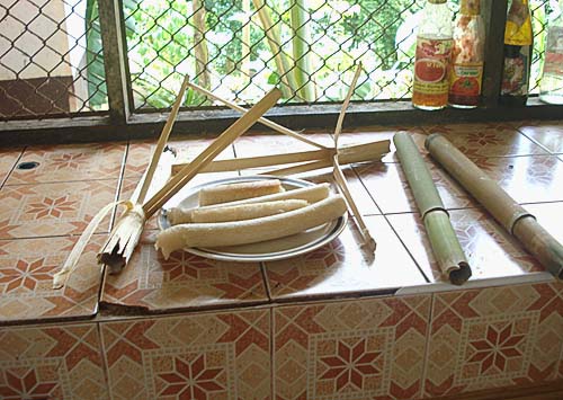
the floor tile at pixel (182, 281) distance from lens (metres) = 1.45
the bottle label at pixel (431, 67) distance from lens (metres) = 1.92
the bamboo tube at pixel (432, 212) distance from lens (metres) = 1.56
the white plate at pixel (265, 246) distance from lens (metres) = 1.48
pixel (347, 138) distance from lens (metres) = 1.91
